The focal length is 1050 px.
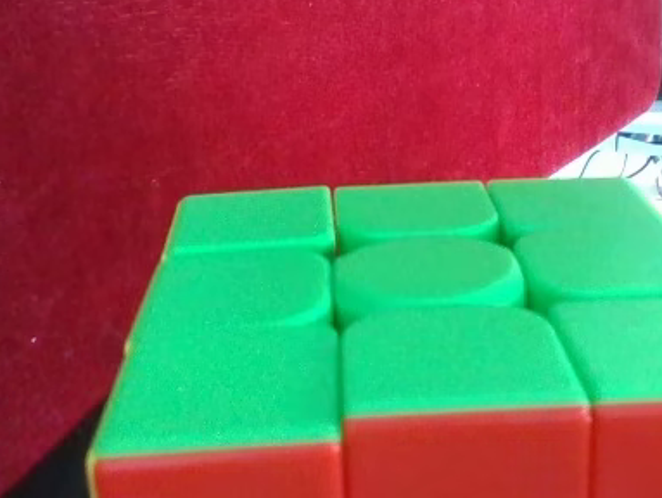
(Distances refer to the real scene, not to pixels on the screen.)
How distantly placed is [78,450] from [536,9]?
1.938 ft

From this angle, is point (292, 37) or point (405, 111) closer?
point (292, 37)

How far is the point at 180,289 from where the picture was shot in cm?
9.6

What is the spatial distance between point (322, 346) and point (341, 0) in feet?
1.337

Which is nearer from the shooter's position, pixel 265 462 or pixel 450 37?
pixel 265 462

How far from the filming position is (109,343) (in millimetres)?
393

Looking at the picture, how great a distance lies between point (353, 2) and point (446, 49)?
0.298 feet

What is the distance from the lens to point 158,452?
0.238ft

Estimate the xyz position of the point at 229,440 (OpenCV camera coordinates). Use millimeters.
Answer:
(-7, 13, 73)

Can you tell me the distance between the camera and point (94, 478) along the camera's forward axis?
0.072m

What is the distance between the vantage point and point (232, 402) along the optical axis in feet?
0.254

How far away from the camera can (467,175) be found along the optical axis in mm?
594

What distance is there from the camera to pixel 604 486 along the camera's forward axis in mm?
76

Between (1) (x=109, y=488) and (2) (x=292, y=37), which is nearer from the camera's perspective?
(1) (x=109, y=488)

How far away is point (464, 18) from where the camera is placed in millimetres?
564

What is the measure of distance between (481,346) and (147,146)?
32.4cm

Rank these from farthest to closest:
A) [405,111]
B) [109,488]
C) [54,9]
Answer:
[405,111] > [54,9] > [109,488]

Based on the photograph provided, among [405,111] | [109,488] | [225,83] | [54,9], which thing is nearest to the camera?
[109,488]

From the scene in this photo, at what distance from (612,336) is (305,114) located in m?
0.390

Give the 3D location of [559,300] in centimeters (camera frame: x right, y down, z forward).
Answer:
(2.0, 0.4, 9.1)

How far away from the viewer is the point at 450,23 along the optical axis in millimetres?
553

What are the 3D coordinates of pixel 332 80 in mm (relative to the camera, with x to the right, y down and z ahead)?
(1, -77, 478)

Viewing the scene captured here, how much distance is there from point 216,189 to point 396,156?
0.436 ft
